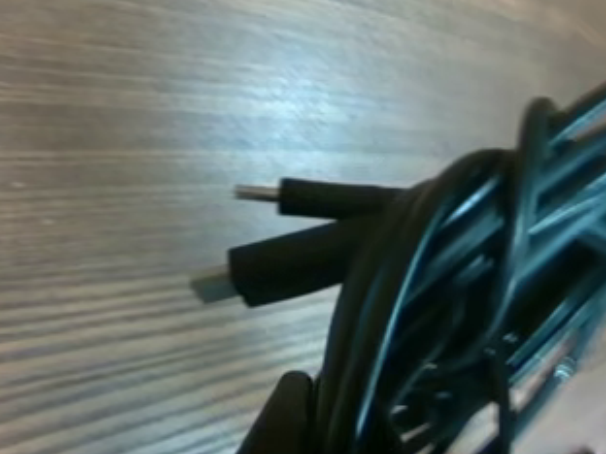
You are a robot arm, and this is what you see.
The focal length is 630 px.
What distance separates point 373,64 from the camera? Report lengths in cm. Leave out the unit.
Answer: 28
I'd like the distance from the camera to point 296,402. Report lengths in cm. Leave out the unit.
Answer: 8
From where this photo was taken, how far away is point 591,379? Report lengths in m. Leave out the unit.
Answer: 0.53
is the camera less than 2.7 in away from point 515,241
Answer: Nope
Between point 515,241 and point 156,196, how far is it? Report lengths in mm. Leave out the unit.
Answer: 154
